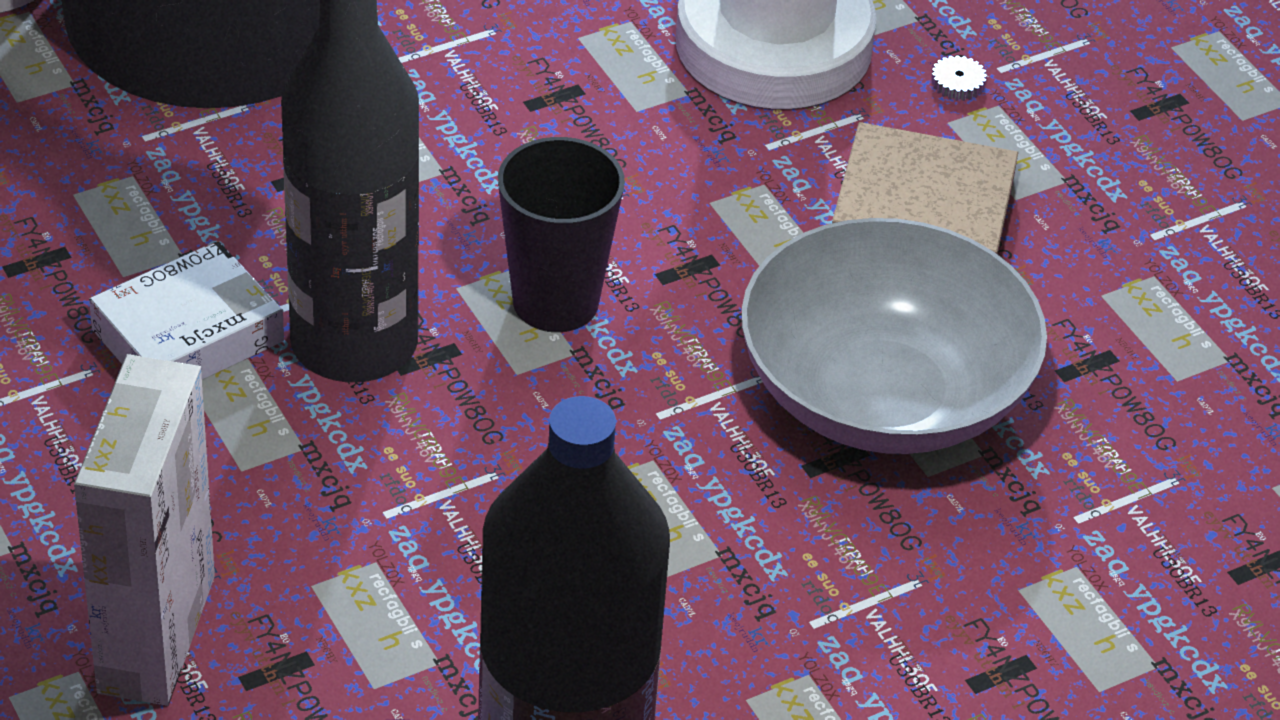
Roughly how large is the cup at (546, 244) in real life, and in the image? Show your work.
Physical span ~ 11.5 cm
Edge pixels: (529, 325), (570, 138)
Apparent span = sqrt((570 - 529)**2 + (325 - 138)**2) = 191 px
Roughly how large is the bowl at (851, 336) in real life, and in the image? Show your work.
Physical span ~ 17.5 cm
Edge pixels: (744, 336), (1046, 336)
Apparent span = 1046 - 744 = 302 px
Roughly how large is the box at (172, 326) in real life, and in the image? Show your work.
Physical span ~ 9.5 cm
Edge pixels: (113, 353), (260, 287)
Apparent span = sqrt((260 - 113)**2 + (353 - 287)**2) = 161 px
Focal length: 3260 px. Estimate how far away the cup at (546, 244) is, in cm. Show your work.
Depth = focal length * physical span / apparent span = 3260 * 11.5 / 191 = 196.3 cm
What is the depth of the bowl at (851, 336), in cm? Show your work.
Depth = focal length * physical span / apparent span = 3260 * 17.5 / 302 = 188.9 cm
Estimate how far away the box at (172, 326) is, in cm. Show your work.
Depth = focal length * physical span / apparent span = 3260 * 9.5 / 161 = 192.4 cm
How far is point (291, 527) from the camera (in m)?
1.83
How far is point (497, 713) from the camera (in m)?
1.58
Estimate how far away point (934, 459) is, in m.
1.89
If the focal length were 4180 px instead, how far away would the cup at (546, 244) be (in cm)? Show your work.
Depth = focal length * physical span / apparent span = 4180 * 11.5 / 191 = 251.7 cm
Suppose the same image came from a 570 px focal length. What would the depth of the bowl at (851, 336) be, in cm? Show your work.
Depth = focal length * physical span / apparent span = 570 * 17.5 / 302 = 33.0 cm
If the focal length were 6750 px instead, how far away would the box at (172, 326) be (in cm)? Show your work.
Depth = focal length * physical span / apparent span = 6750 * 9.5 / 161 = 398.3 cm
